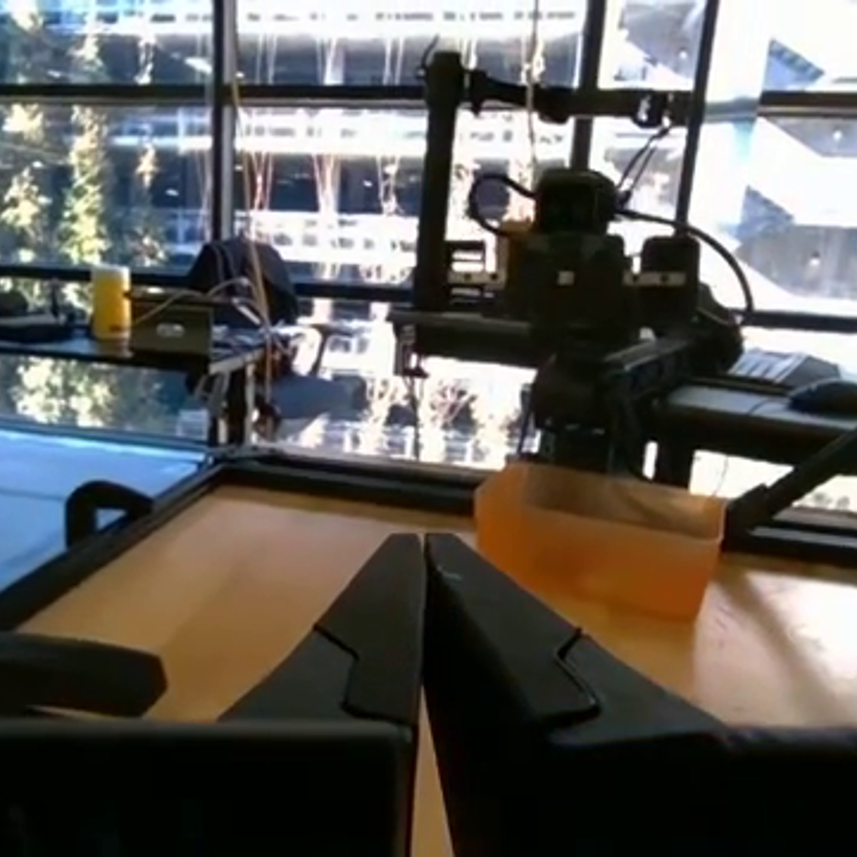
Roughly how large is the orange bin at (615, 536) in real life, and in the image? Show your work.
True size ≈ 17.8 cm
Edge pixels: (477, 513), (718, 561)
Size in the image = sqrt((718 - 477)^2 + (561 - 513)^2) = 246 px
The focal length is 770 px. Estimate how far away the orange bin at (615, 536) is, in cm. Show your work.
Distance from the camera = focal length * true size / size in the image = 770 * 17.8 / 246 = 55.7 cm
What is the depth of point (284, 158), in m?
3.144
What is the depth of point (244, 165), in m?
3.189
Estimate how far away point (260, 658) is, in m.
0.486
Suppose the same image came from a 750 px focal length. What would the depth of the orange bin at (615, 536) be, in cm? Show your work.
Distance from the camera = focal length * true size / size in the image = 750 * 17.8 / 246 = 54.3 cm
